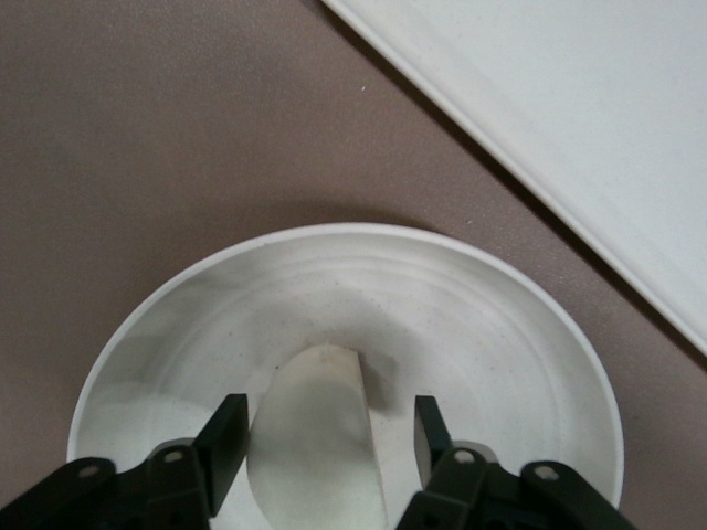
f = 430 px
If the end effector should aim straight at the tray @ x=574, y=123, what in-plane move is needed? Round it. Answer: Adjust 8 centimeters to the right and 11 centimeters up.
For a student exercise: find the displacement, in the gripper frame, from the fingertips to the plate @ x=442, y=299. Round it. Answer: Head 4 centimeters to the right, 5 centimeters up and 1 centimeter back.
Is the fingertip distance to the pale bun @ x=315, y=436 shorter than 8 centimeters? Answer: Yep.
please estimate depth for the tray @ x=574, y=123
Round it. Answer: It's roughly 15 centimeters from the lens.
